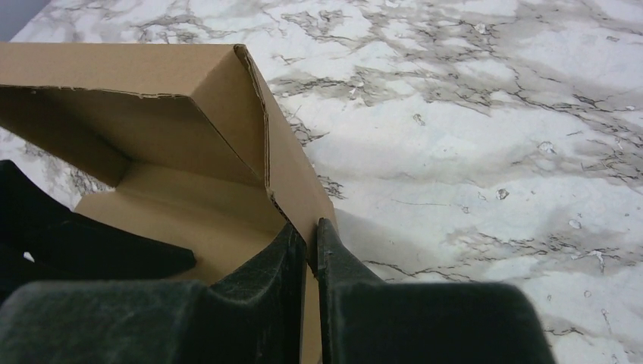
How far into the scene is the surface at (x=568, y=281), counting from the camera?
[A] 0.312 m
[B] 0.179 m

[B] 0.179 m

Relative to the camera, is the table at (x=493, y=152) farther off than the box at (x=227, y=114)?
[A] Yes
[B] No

[A] Yes

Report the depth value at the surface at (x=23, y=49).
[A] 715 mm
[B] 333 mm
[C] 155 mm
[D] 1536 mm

[C] 155 mm

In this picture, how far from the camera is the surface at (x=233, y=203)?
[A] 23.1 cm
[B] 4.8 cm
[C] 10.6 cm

[A] 23.1 cm

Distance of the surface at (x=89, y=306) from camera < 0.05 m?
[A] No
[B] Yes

[B] Yes

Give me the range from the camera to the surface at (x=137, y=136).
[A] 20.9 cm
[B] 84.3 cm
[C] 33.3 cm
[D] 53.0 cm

[A] 20.9 cm

